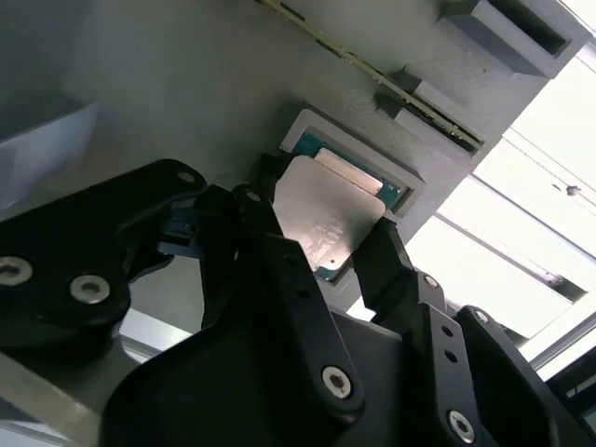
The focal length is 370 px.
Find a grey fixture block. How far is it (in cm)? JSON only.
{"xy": [45, 154], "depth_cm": 12.4}
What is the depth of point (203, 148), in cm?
14.9
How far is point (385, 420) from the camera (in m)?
0.067
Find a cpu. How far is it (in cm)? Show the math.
Position in the image: (328, 215)
Endpoints: (278, 181), (359, 245)
Size in pixels = √((359 − 278)² + (245 − 181)²) = 103 px
Actual size ≈ 4.3 cm
Depth = focal length × actual size ÷ size in pixels = 370 × 4.3 ÷ 103 = 15.4 cm
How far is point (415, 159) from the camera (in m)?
0.150
